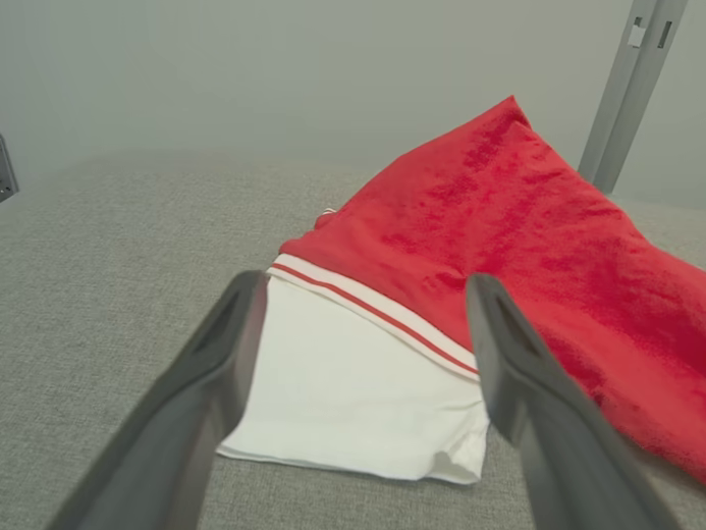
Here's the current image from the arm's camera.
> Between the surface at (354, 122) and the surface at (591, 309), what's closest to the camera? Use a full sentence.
The nearer to the camera, of the surface at (354, 122) and the surface at (591, 309), is the surface at (591, 309).
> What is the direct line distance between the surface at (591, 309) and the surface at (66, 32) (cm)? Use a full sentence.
The surface at (66, 32) lies at a distance from the surface at (591, 309) of about 79.9 centimetres.
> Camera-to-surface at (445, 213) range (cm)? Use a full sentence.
In this image, the depth of the surface at (445, 213) is roughly 31.4 centimetres.
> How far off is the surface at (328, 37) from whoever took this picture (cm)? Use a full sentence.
The estimated depth of the surface at (328, 37) from the camera is 70.0 centimetres.
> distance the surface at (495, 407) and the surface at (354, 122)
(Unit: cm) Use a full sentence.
From the surface at (495, 407) to the surface at (354, 122) it is 71.9 centimetres.
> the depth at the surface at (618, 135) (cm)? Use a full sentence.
Relative to the camera, the surface at (618, 135) sits at a depth of 74.5 centimetres.
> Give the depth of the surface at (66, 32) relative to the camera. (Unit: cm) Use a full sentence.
Relative to the camera, the surface at (66, 32) sits at a depth of 71.9 centimetres.
